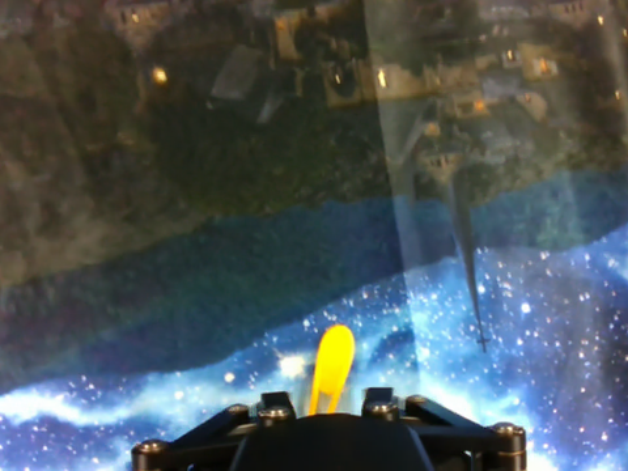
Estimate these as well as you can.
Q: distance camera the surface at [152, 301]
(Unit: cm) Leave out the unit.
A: 28.2
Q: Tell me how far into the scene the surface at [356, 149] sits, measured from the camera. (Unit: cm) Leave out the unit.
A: 29.2
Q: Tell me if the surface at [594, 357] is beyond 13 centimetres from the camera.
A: Yes.
